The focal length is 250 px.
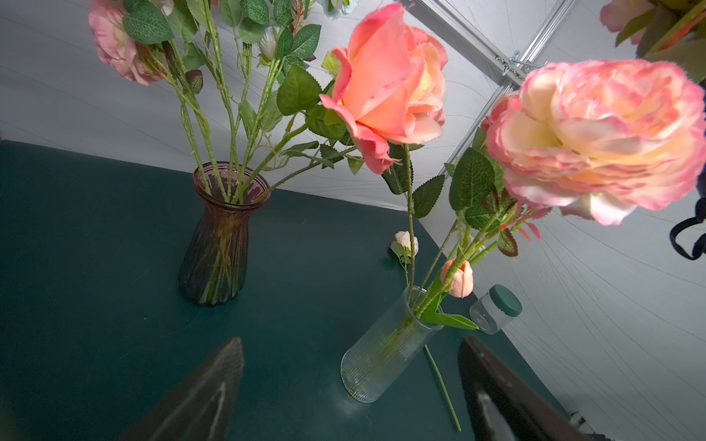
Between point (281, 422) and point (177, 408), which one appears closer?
point (177, 408)

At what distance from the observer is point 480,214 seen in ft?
0.683

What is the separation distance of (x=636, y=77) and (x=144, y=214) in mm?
657

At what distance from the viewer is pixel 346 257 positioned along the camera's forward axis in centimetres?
66.1

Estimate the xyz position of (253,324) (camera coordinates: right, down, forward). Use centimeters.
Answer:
(-16.6, 18.0, 42.7)

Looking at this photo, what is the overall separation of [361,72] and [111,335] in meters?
0.449

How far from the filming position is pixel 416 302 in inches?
14.05

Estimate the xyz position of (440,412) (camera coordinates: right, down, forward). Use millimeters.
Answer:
(170, 349, 459)

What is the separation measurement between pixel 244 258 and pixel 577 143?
1.379ft

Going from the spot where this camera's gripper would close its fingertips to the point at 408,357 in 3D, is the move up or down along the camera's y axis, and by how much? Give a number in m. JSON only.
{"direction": "down", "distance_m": 0.147}

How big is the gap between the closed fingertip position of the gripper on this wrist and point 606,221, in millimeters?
134

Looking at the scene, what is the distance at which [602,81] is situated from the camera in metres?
0.111

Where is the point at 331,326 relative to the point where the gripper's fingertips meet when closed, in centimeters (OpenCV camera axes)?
(-3.6, 16.0, 39.4)

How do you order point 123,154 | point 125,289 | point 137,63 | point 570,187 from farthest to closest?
point 123,154 > point 125,289 > point 137,63 > point 570,187

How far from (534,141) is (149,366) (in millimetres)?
471

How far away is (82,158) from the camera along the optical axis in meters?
0.521

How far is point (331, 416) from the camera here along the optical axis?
378mm

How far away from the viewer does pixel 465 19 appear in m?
0.617

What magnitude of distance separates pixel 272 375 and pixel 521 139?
1.404ft

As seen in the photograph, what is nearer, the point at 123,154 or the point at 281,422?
the point at 281,422

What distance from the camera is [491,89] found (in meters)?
0.839

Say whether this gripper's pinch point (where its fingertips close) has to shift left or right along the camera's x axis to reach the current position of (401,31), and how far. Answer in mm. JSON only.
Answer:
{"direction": "right", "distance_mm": 23}

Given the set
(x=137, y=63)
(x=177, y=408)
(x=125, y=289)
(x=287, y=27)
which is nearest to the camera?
(x=177, y=408)

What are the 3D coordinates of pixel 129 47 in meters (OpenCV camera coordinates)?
(-0.204, -0.143, 0.228)

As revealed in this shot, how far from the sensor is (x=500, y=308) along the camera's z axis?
647 millimetres

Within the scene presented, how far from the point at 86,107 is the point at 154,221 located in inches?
9.98

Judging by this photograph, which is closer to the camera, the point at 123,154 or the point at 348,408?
the point at 348,408
